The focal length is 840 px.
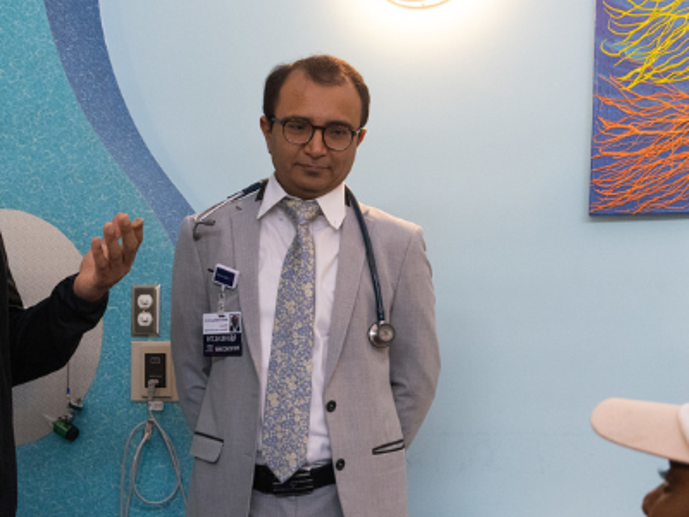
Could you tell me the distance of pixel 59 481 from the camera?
2.57m

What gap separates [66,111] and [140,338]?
0.75 metres

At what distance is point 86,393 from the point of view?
2.57m

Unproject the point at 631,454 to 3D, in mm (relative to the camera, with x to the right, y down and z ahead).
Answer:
(834, 568, 2423)

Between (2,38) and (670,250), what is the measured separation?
2138 mm

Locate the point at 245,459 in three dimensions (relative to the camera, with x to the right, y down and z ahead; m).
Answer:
(-0.21, 0.42, 1.77)

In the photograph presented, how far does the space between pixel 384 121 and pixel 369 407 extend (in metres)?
1.02

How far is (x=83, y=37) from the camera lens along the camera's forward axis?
8.63 feet

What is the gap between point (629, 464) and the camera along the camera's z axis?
2.41 metres

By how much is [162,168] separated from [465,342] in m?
1.07

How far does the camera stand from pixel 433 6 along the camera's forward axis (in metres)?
2.51

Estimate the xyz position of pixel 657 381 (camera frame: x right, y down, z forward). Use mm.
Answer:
(897, 353, 2389)

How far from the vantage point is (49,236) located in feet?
8.49

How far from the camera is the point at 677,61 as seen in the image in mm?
2361

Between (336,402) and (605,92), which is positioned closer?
(336,402)

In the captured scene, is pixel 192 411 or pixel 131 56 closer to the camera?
pixel 192 411

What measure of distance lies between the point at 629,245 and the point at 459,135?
0.59 metres

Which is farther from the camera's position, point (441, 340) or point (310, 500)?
point (441, 340)

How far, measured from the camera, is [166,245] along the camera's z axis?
2.58 metres

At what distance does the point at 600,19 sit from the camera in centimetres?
241

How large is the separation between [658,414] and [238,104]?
1802mm
